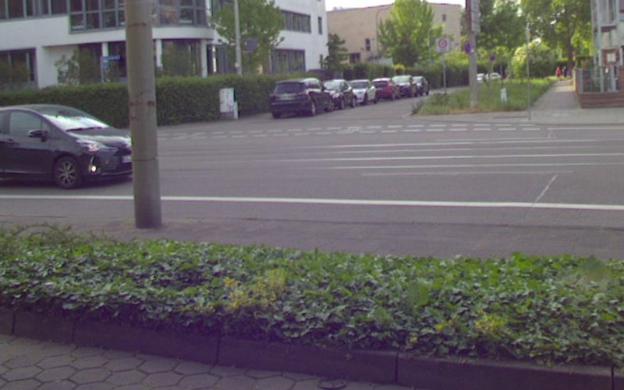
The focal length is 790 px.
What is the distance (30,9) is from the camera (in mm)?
46937

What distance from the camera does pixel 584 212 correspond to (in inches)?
383

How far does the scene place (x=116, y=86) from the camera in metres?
38.5

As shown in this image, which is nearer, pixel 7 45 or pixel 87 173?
pixel 87 173

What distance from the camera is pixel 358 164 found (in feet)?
51.9

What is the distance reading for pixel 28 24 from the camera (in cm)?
4185

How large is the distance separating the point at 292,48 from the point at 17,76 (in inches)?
1135

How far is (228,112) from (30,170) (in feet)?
65.6

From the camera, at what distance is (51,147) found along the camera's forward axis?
14.6m

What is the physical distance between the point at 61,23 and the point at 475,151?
30396mm

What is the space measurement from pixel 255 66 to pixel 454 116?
17519 mm

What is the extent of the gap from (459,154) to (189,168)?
5682 millimetres

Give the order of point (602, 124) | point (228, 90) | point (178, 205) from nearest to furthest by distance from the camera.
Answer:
point (178, 205), point (602, 124), point (228, 90)

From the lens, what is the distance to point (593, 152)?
15.6 m

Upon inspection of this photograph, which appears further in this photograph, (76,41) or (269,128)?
(76,41)

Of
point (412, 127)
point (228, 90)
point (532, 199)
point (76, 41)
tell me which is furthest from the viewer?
point (76, 41)

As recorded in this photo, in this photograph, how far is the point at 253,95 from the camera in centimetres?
3621

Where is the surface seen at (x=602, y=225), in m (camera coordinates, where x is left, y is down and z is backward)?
(-3.26, 0.31, -9.02)

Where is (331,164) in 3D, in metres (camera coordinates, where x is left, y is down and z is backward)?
(-0.37, -0.61, -16.06)

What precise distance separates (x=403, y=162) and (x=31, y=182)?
7.03 m

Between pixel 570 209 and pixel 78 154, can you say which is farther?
pixel 78 154

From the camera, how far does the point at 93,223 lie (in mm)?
10267

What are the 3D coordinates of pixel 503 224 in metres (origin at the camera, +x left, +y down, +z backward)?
(-2.22, 0.32, -9.35)
